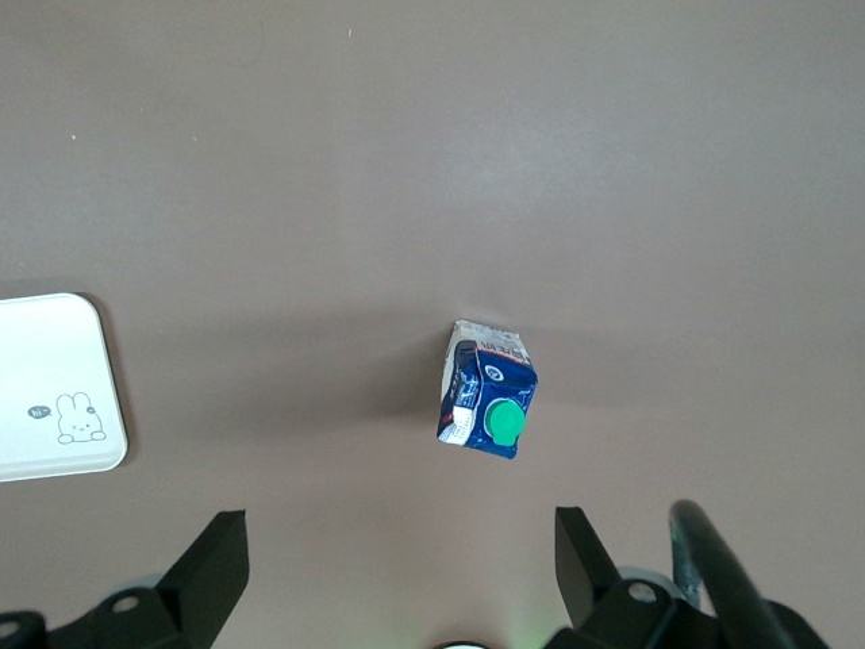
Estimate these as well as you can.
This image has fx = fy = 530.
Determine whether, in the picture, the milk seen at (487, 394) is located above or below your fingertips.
Above
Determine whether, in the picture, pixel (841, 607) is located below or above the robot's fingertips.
Below
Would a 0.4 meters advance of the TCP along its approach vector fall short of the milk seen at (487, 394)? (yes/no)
No
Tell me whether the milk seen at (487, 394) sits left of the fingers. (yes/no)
No
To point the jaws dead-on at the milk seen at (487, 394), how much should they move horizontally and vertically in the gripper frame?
Right: 0.054 meters, then down: 0.024 meters
